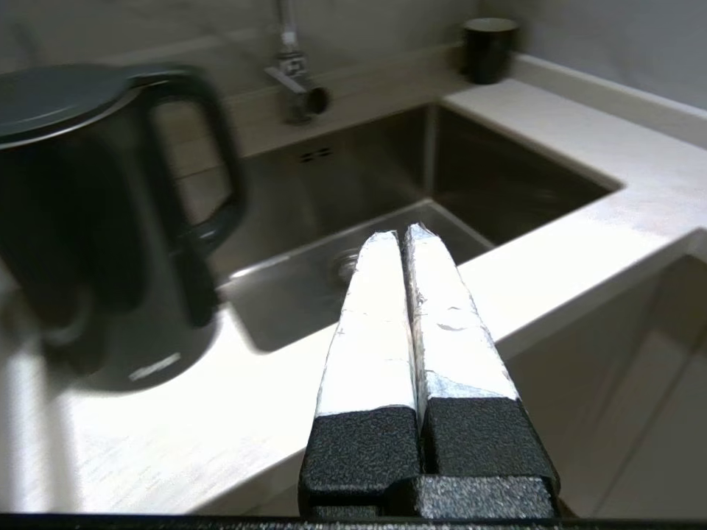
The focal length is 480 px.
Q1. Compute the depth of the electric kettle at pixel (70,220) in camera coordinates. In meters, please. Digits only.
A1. 0.296

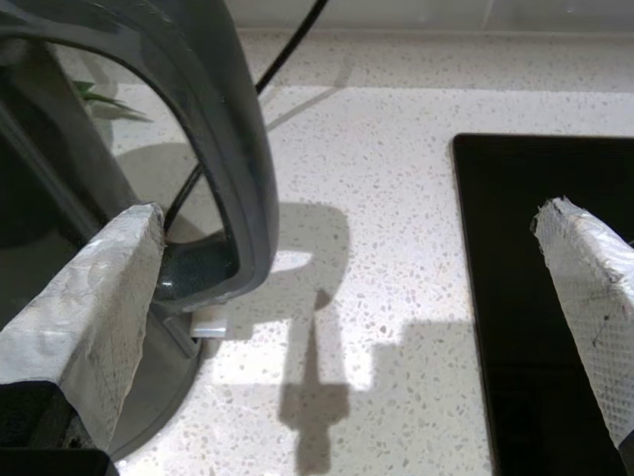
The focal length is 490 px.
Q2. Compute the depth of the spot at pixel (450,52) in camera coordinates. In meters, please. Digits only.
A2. 0.380

